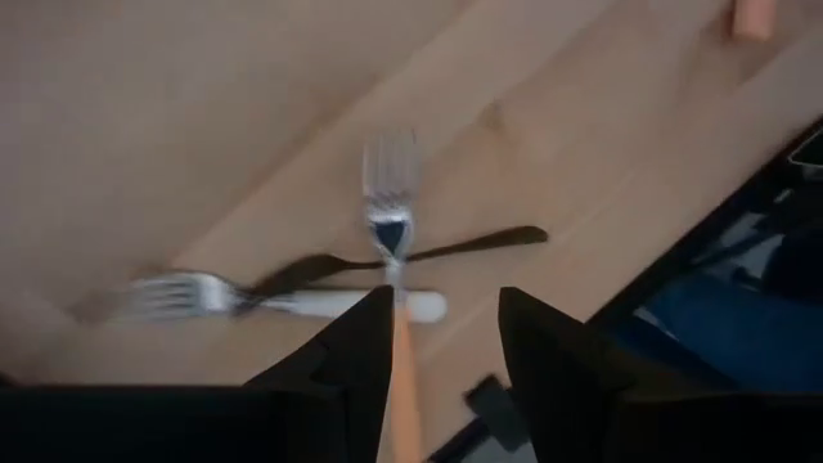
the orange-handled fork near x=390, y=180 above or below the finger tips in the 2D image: above
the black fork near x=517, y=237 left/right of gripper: right
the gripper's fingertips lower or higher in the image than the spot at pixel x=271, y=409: higher
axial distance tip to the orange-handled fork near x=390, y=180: 125 mm
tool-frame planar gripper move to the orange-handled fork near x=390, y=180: left by 24 mm, up by 6 mm
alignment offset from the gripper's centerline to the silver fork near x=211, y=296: left by 117 mm, down by 50 mm
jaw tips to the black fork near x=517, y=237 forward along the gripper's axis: 142 mm
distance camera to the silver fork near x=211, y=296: 219 mm
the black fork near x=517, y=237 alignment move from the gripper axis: right by 52 mm, down by 32 mm
